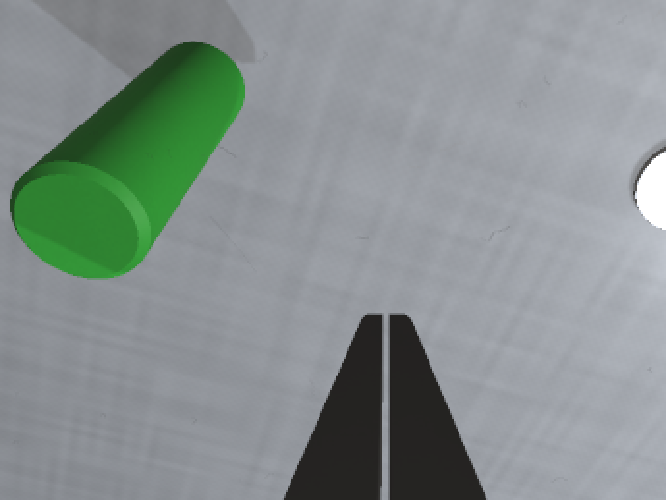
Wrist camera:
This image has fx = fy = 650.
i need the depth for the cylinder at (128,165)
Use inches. 4.1 inches
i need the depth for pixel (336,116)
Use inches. 6.2 inches
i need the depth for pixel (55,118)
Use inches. 6.6 inches
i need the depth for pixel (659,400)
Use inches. 7.8 inches
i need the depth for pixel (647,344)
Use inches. 7.3 inches
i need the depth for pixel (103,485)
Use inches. 9.8 inches
